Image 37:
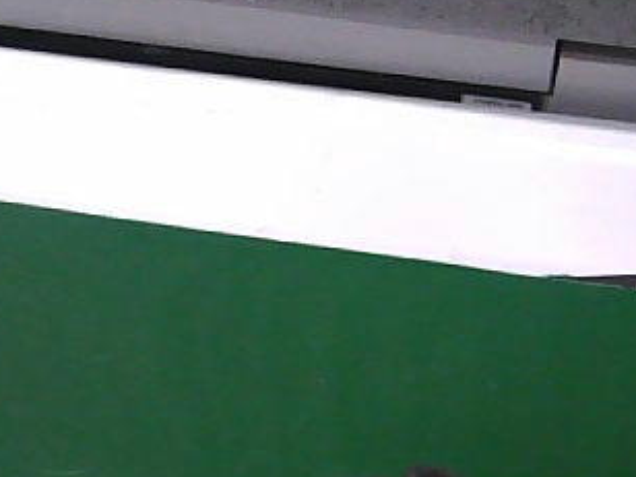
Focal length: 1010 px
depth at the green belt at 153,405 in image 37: 0.342 metres
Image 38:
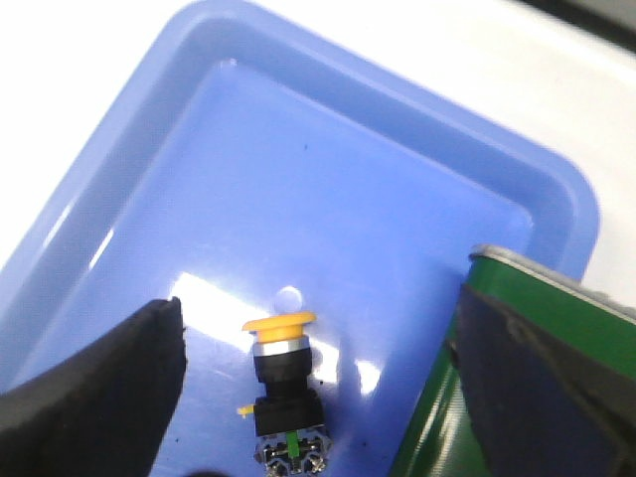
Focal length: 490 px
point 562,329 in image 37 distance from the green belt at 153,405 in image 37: 0.145 metres
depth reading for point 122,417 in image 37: 0.339 metres
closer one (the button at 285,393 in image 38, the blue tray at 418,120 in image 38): the button
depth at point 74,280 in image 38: 0.260 metres
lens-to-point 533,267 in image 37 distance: 0.470 metres
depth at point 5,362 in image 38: 0.238 metres
